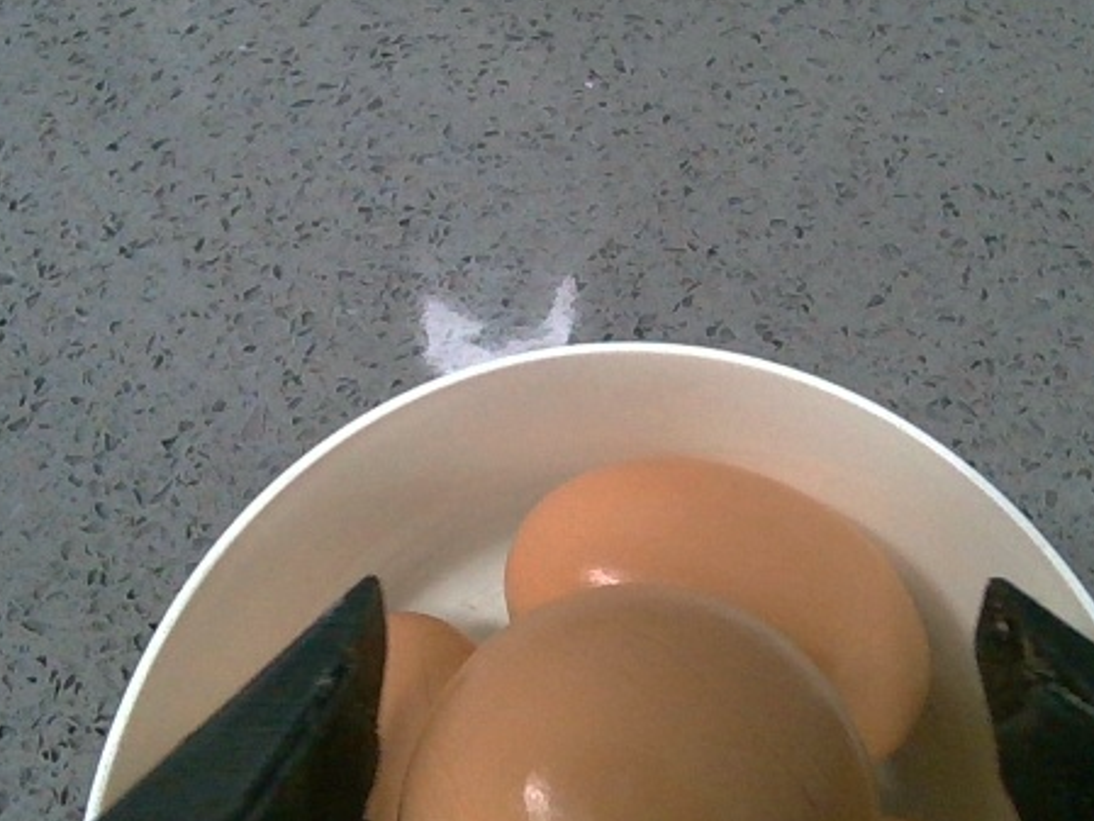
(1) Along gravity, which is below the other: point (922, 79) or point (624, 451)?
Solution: point (922, 79)
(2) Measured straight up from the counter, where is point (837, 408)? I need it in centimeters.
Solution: 4.6
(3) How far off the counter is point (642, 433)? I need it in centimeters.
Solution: 3.8
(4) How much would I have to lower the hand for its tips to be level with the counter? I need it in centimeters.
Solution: 5.6
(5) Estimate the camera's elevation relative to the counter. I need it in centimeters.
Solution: 15.6
